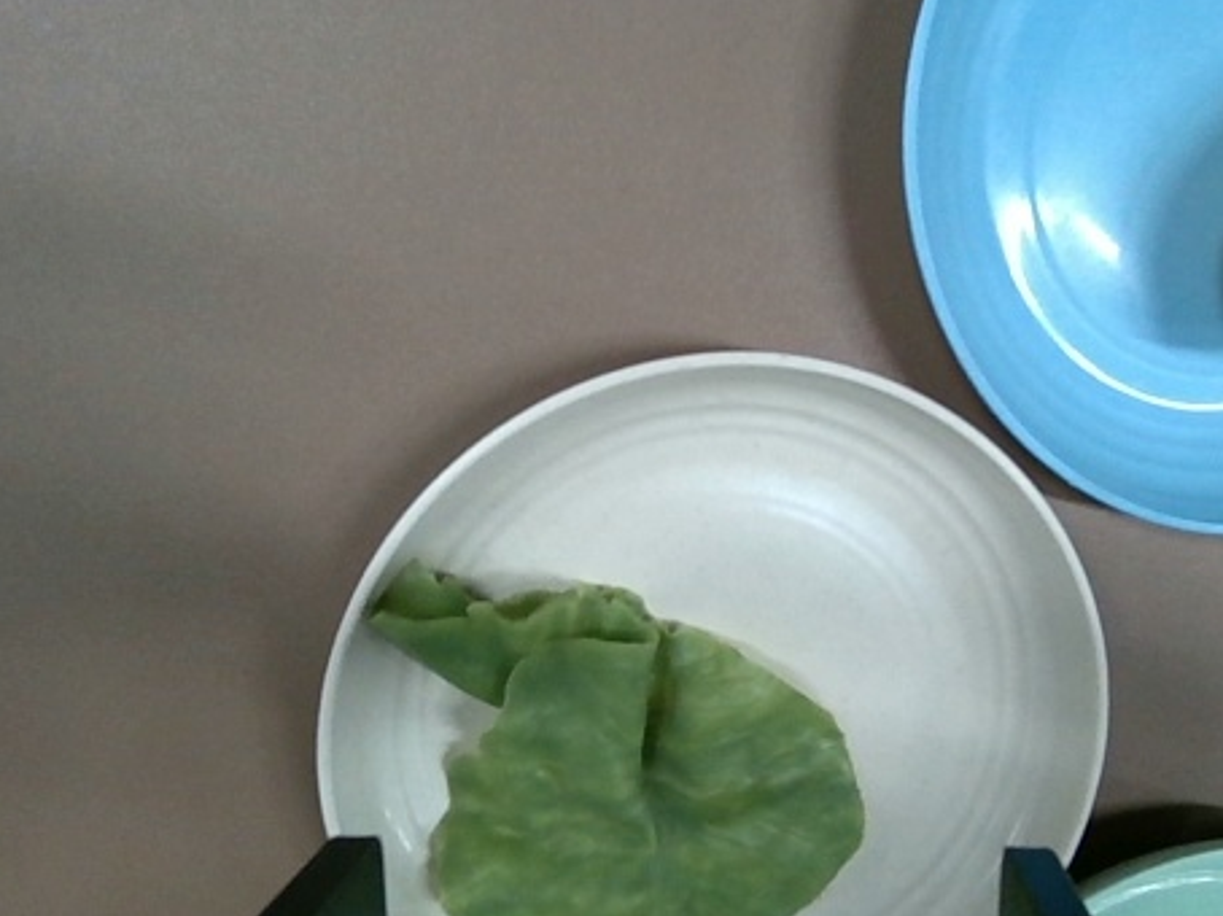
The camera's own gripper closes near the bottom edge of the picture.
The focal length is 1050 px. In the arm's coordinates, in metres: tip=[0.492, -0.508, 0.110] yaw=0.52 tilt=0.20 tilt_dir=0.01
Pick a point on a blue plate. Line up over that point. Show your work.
Blue plate: pixel (1138, 17)
Spot straight below the gripper: (649, 683)
Error right in the image: about 0.128 m
Error up in the image: about 0.161 m
Image right, in the arm's axes = (cos(yaw), sin(yaw)) = (cos(0.52), sin(0.52)) = (0.868, 0.497)
Image up, in the arm's axes = (-sin(yaw), cos(yaw)) = (-0.497, 0.868)
Move = error right * image right + error up * image up = 0.128 * (0.868, 0.497) + 0.161 * (-0.497, 0.868) = (0.031, 0.203) m
New position = tip + move = (0.492, -0.508) + (0.031, 0.203) = (0.523, -0.305) m
Length of the move = sqrt(0.031^2 + 0.203^2) = 0.205 m
Lined up before moving (within 0.02 m)? 0.205 >= 0.02, so no
